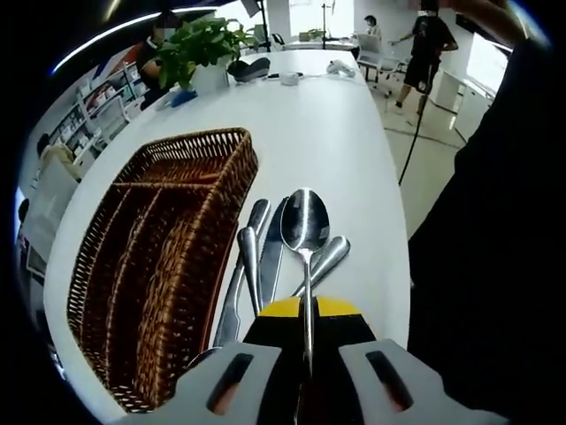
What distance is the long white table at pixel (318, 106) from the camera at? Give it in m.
0.339
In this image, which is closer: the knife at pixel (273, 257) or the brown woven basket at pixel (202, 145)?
knife
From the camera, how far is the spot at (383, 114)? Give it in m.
1.719
